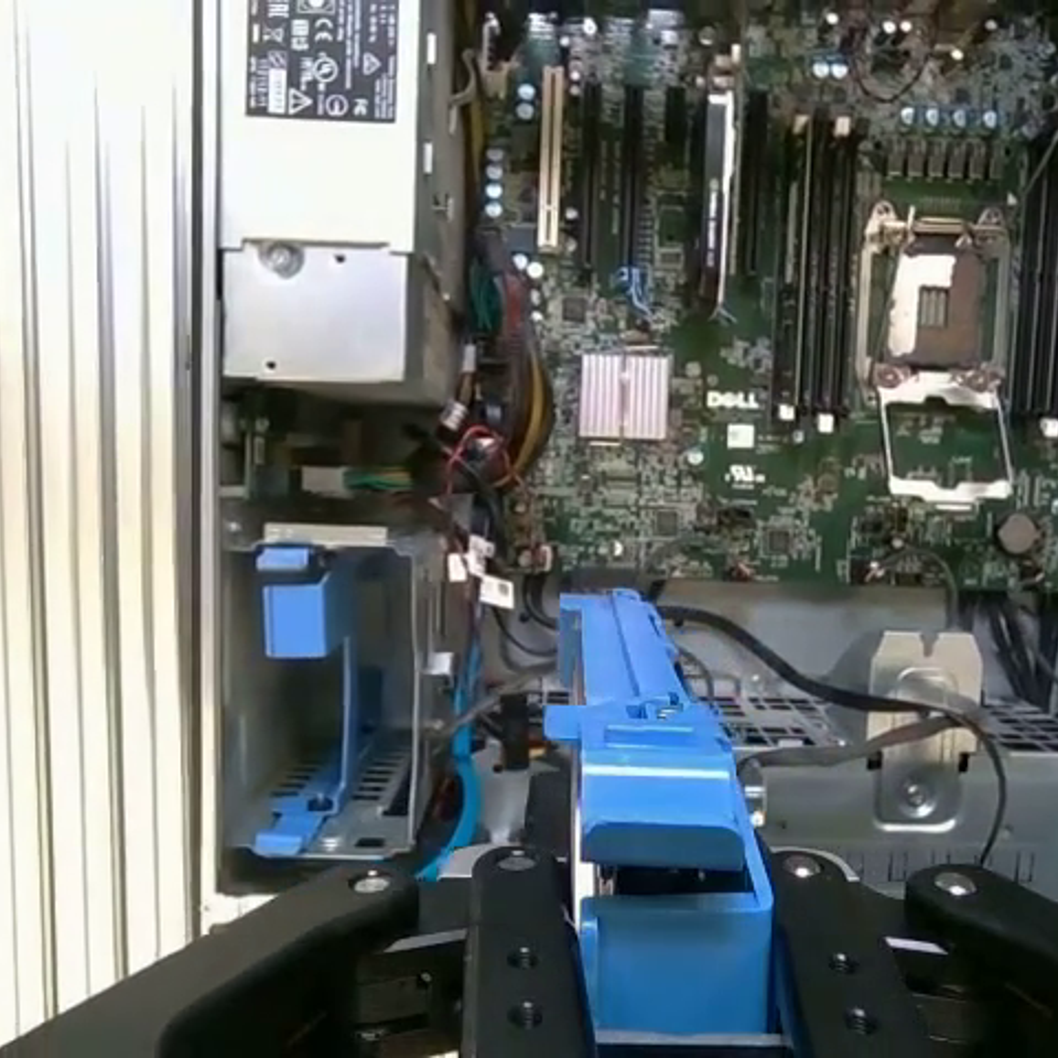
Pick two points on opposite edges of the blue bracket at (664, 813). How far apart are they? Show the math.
Physical size ≈ 2.1 cm
Edge pixels: (578, 828), (744, 801)
Size in pixels = √((744 − 578)² + (828 − 801)²) = 168 px
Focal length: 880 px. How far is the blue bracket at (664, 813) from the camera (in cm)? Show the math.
Depth = focal length × physical size / size in pixels = 880 × 2.1 / 168 = 11.0 cm
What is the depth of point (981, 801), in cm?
38.4
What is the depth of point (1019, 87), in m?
0.439
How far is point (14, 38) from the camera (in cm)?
29.0
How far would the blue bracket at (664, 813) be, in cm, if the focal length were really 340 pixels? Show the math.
Depth = focal length × physical size / size in pixels = 340 × 2.1 / 168 = 4.2 cm
